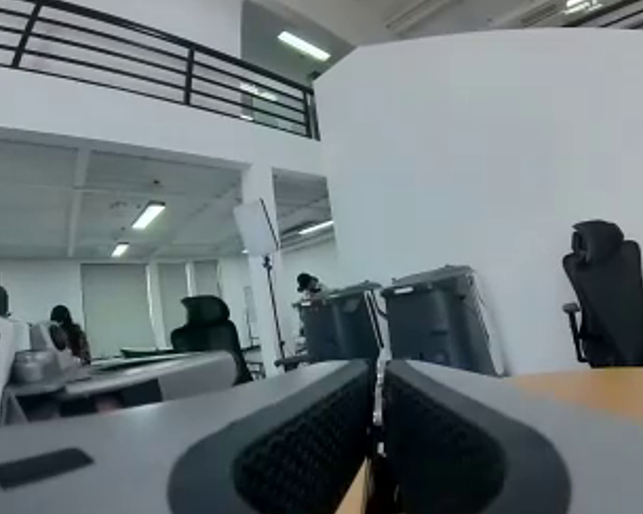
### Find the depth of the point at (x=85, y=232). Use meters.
4.63 m or so.

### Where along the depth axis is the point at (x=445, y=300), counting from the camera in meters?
1.87 m or so.

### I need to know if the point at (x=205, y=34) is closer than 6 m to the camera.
yes

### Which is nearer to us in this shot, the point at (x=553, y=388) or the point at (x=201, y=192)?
The point at (x=553, y=388) is in front.

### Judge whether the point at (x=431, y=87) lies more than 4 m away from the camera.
no

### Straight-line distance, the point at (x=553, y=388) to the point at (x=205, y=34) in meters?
Straight line: 4.11 m.

